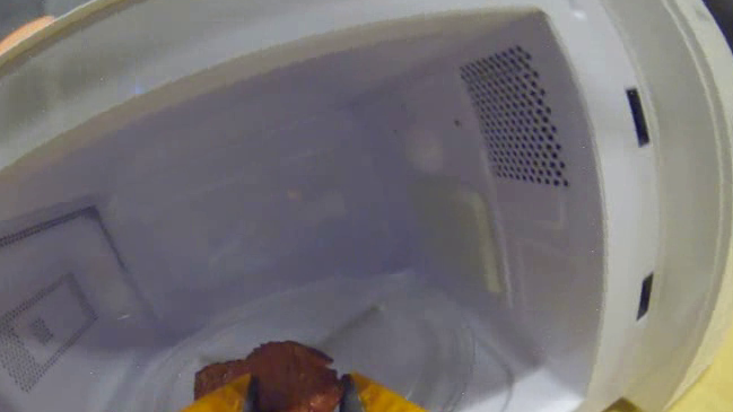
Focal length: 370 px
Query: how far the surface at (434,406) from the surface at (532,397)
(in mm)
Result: roughly 65 millimetres
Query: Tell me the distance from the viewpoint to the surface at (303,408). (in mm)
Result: It's roughly 103 millimetres from the lens.
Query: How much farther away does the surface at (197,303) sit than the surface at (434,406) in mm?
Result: Estimated 138 millimetres.
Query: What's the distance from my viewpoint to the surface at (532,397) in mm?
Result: I'd estimate 170 millimetres.
